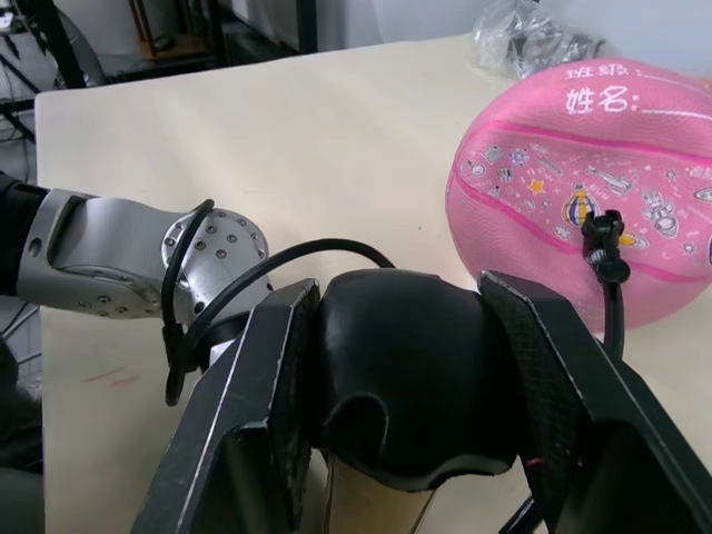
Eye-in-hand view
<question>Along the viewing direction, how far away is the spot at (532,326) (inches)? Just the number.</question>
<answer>2.8</answer>
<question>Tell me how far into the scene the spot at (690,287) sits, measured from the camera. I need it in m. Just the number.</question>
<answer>0.209</answer>
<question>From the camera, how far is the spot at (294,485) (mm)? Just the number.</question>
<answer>68</answer>
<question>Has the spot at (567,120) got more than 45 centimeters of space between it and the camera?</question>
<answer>No.</answer>
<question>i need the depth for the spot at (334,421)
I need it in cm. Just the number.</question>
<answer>6.8</answer>
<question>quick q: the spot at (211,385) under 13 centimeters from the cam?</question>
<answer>Yes.</answer>
